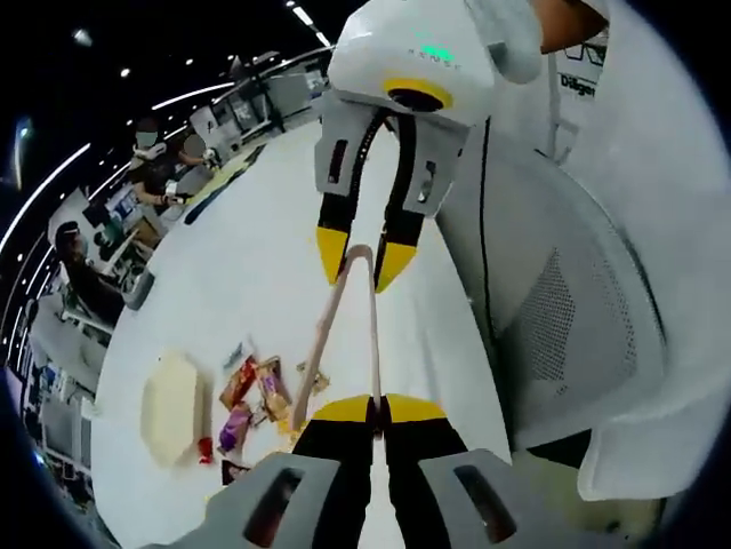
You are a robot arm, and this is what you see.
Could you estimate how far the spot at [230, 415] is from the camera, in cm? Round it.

24 centimeters from the camera.

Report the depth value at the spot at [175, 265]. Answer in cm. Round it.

Around 60 centimeters.

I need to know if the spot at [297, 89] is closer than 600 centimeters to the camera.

Yes

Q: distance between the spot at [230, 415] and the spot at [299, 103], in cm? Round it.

Approximately 570 centimeters.

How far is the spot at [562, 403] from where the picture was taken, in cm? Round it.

About 14 centimeters from the camera.

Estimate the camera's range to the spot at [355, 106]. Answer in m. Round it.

Close to 0.11 meters.

